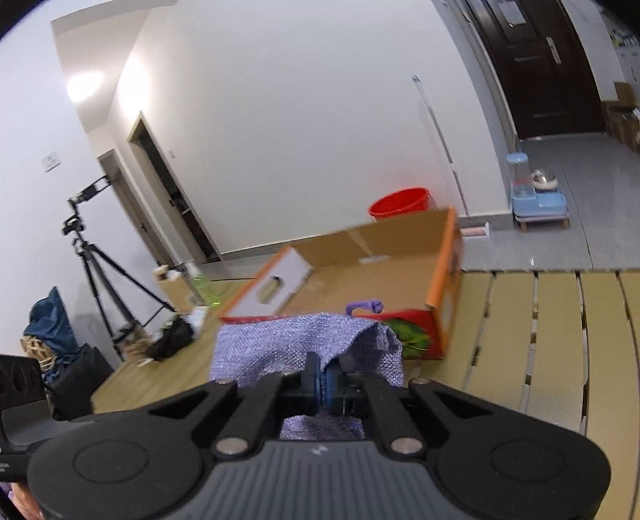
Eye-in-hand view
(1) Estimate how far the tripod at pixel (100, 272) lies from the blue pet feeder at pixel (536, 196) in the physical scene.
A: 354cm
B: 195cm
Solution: B
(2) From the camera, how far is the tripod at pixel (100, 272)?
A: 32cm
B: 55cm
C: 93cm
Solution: C
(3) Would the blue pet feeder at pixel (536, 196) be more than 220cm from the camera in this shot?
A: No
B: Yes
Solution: A
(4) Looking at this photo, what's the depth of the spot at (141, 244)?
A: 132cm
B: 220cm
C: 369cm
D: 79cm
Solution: A
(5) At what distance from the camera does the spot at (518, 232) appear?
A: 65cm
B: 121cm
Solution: B
